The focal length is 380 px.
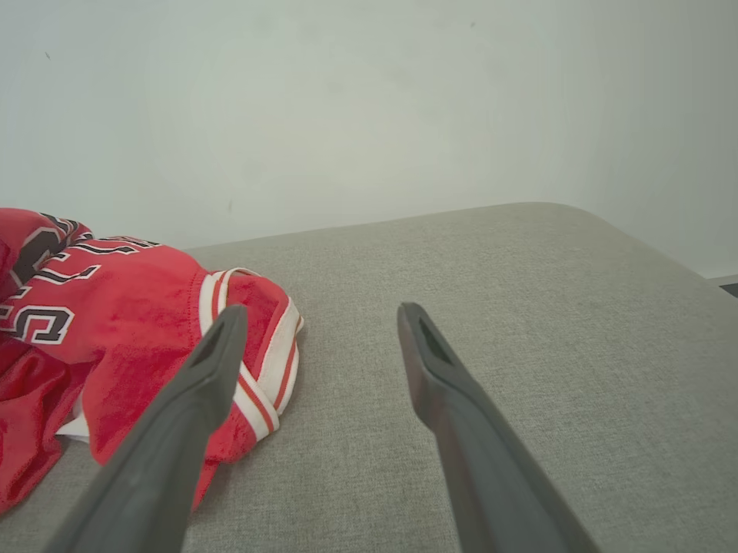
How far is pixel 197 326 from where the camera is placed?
0.203 meters

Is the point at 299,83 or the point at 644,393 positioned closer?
the point at 644,393

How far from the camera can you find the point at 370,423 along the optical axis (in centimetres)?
21.1

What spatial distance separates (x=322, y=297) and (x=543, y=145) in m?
0.476

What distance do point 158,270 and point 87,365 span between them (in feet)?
0.266

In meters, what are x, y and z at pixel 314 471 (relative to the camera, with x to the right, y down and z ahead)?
(-0.029, 0.103, 0.188)

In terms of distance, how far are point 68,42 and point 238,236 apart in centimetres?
33.6

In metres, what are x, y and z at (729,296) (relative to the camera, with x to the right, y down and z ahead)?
(0.279, 0.016, 0.305)

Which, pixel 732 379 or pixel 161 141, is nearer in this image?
pixel 732 379

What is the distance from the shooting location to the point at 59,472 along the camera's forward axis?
188mm

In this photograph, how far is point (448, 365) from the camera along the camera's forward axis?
0.088m

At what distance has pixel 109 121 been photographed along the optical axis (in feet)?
1.704

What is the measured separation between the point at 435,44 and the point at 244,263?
15.50 inches

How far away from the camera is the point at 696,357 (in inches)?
9.76

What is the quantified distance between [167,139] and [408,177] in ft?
1.202

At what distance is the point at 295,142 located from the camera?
567 millimetres

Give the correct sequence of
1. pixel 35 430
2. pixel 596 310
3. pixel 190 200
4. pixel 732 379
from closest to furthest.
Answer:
pixel 35 430
pixel 732 379
pixel 596 310
pixel 190 200

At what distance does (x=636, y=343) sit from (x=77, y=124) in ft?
2.303

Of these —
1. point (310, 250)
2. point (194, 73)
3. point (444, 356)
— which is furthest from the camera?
point (194, 73)

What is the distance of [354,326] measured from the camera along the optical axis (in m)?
0.283

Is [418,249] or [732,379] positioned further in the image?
[418,249]

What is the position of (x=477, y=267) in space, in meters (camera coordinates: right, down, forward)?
(0.097, -0.008, 0.350)

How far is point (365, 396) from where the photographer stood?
0.744 feet
